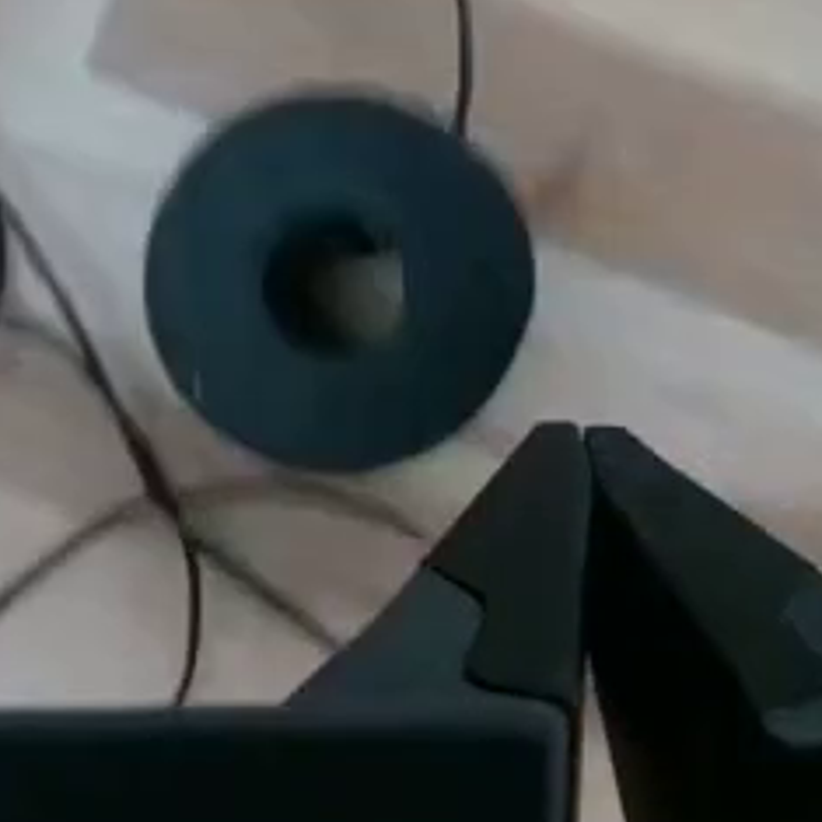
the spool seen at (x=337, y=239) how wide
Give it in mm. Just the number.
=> 65
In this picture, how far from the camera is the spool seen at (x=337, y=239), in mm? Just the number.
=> 209
